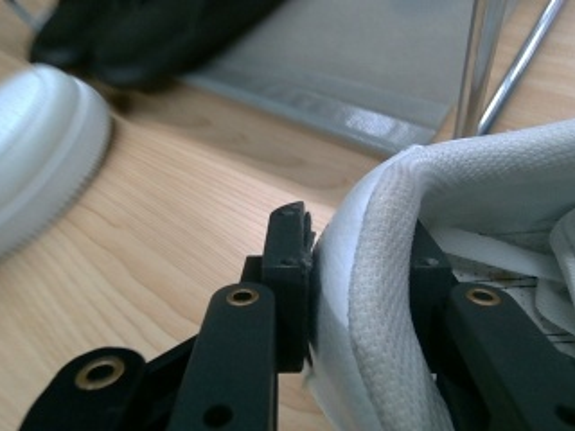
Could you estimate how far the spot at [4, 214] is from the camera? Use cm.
About 26.1 cm from the camera.
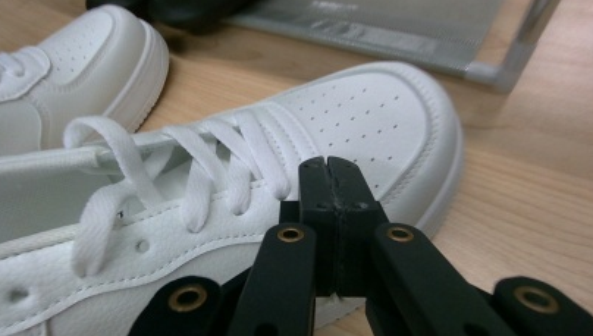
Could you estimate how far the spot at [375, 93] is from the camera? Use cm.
About 16.4 cm from the camera.
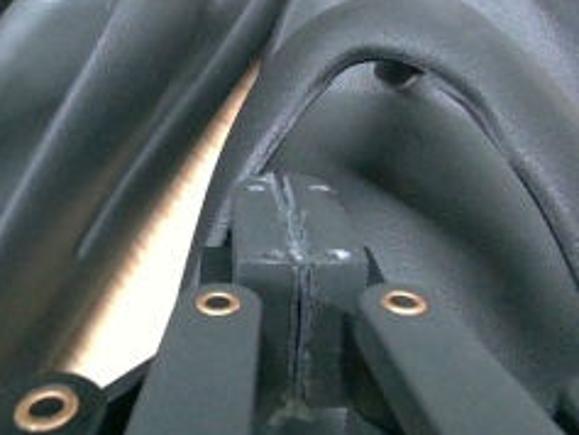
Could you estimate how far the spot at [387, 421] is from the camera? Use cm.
About 7.0 cm from the camera.
